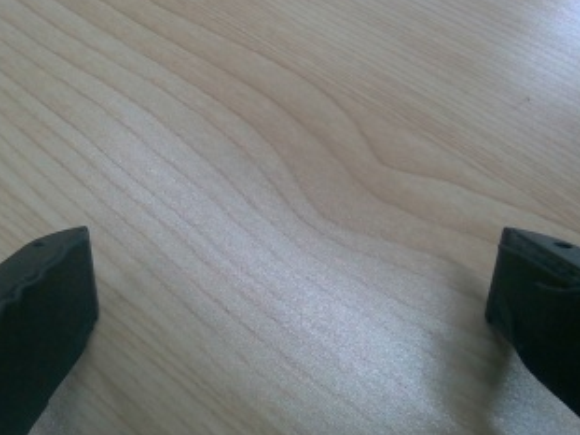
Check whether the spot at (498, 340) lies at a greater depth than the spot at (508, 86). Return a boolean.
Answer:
false
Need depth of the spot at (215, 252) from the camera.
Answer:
4.1 inches
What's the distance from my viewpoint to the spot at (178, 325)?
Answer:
3.7 inches
